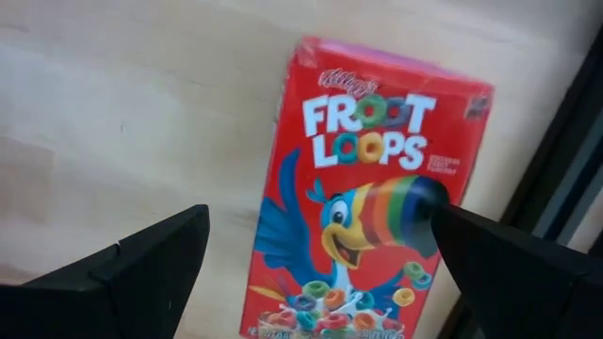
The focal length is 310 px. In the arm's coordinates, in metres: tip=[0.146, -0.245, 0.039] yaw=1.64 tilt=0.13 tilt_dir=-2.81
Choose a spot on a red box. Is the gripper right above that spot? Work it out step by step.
Red box: pixel (383, 116)
Going straight down, the gripper lands at: (328, 212)
Gap right in the picture ≈ 0.019 m
Gap up in the picture ≈ 0.036 m
Picture right, in the arm's axes = (cos(yaw), sin(yaw)) = (cos(1.64), sin(1.64)) = (-0.069, 0.998)
Picture up, in the arm's axes = (-sin(yaw), cos(yaw)) = (-0.998, -0.069)
Move = gap right × picture right + gap up × picture up = 0.019 × (-0.069, 0.998) + 0.036 × (-0.998, -0.069) = (-0.037, 0.016) m
Target = tip + move = (0.146, -0.245) + (-0.037, 0.016) = (0.109, -0.229) m
Length of the move = √((-0.037)² + 0.016²) = 0.040 m
Lined up (within 0.02 m)? 0.040 ≥ 0.02, so no
